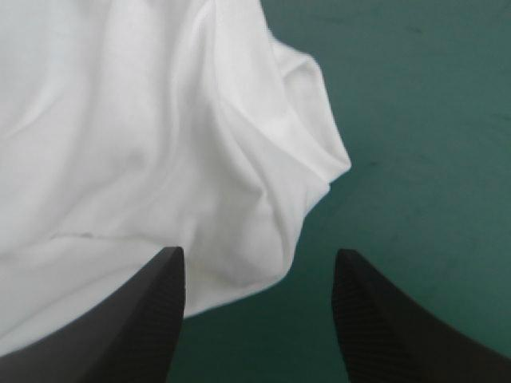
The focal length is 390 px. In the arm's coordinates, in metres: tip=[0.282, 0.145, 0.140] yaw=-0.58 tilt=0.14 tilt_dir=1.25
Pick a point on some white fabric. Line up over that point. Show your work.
White fabric: at (162, 124)
Going straight down, the gripper lands at: (262, 219)
Offset right in the image ≈ -0.044 m
Offset up in the image ≈ 0.040 m
Image right, in the arm's axes = (cos(yaw), sin(yaw)) = (cos(-0.58), sin(-0.58)) = (0.836, -0.548)
Image up, in the arm's axes = (-sin(yaw), cos(yaw)) = (0.548, 0.836)
Move = offset right × image right + offset up × image up = -0.044 × (0.836, -0.548) + 0.040 × (0.548, 0.836) = (-0.015, 0.058) m
Goal = tip + move = (0.282, 0.145) + (-0.015, 0.058) = (0.267, 0.203) m
Distance to move = √((-0.015)² + 0.058²) = 0.060 m
Already lined up (within 0.02 m)? 0.060 ≥ 0.02, so no
